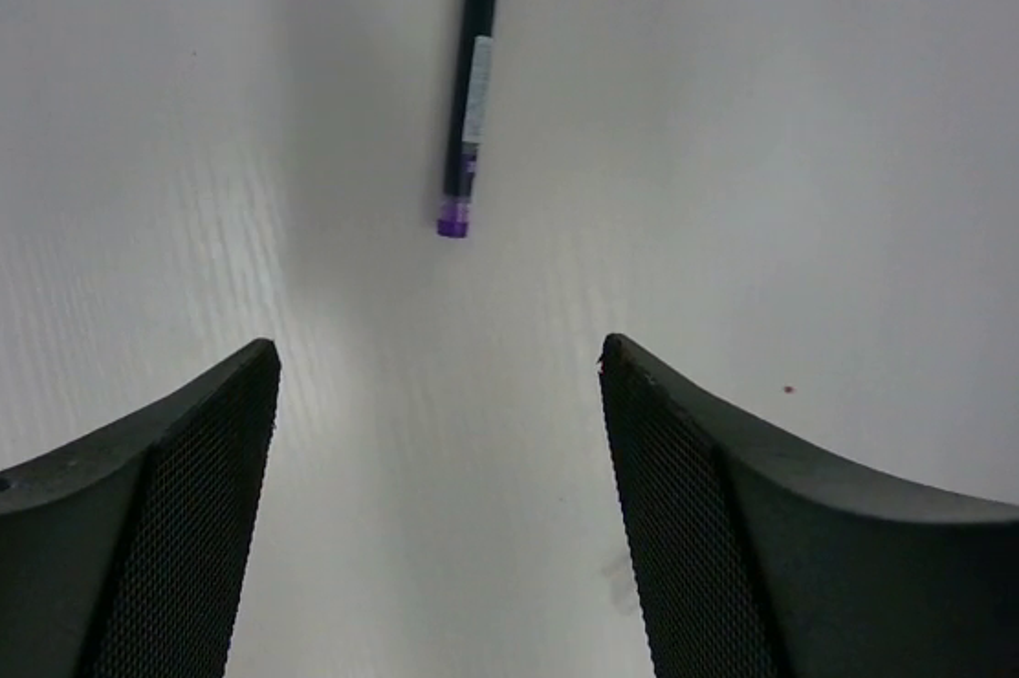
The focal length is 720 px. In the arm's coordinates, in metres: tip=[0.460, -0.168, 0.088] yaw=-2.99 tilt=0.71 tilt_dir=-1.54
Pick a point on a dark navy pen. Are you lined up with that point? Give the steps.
Dark navy pen: at (473, 57)
Where the gripper would land, going straight down: (413, 277)
Gap right in the picture ≈ 0.018 m
Gap up in the picture ≈ 0.065 m
Picture right, in the arm's axes = (cos(yaw), sin(yaw)) = (cos(-2.99), sin(-2.99)) = (-0.989, -0.151)
Picture up, in the arm's axes = (-sin(yaw), cos(yaw)) = (0.151, -0.989)
Move = gap right × picture right + gap up × picture up = 0.018 × (-0.989, -0.151) + 0.065 × (0.151, -0.989) = (-0.008, -0.067) m
Goal = tip + move = (0.460, -0.168) + (-0.008, -0.067) = (0.452, -0.235) m
Distance to move = √((-0.008)² + (-0.067)²) = 0.067 m
Lined up (within 0.02 m)? 0.067 ≥ 0.02, so no
